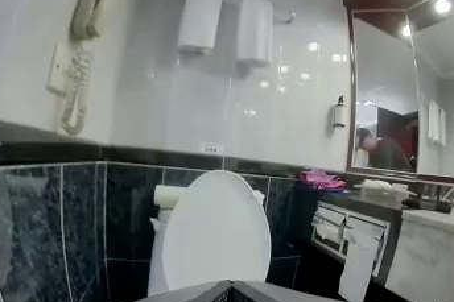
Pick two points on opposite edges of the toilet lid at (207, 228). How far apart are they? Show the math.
True size ~ 32.8 cm
Opposite edges: (166, 233), (267, 222)
Size in the image = sqrt((267 - 166)**2 + (233 - 222)**2) = 102 px
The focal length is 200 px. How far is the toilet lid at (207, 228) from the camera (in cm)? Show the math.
Distance = focal length * true size / size in the image = 200 * 32.8 / 102 = 64.3 cm
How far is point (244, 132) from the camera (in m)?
0.841
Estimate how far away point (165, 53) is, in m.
0.711
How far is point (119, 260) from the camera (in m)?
0.752
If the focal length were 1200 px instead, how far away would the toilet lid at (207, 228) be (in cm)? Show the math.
Distance = focal length * true size / size in the image = 1200 * 32.8 / 102 = 385.9 cm
